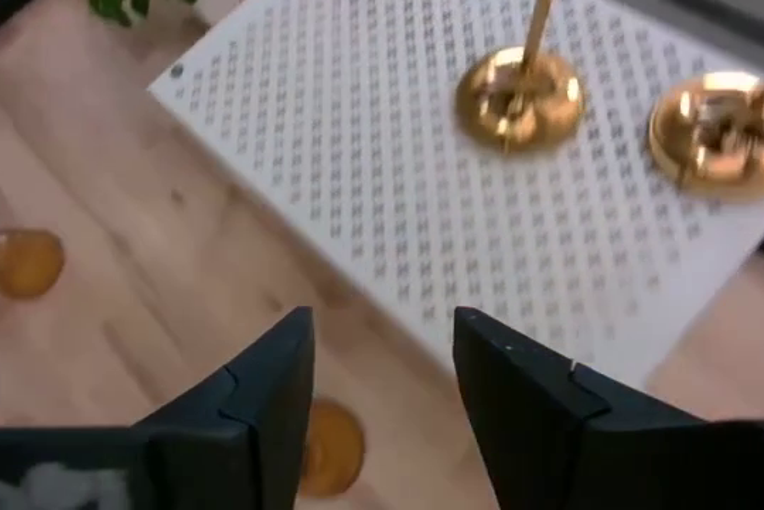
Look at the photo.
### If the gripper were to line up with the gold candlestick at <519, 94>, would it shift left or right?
right

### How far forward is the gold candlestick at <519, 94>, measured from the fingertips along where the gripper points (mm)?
151

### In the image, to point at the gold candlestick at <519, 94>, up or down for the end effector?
up

